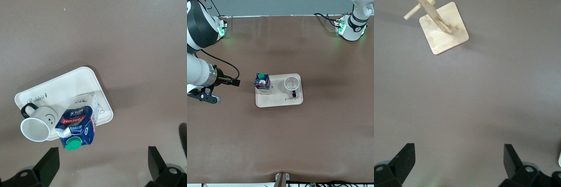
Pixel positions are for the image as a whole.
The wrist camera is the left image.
Question: In the end effector's frame, what displacement reaches the tray at (61,89) in inches?
Answer: left 6.3 inches; up 1.3 inches; forward 13.9 inches

Question: Which is more near to the fingers, the smiley-faced cup at (36,126) or the carton at (77,126)?
Answer: the carton

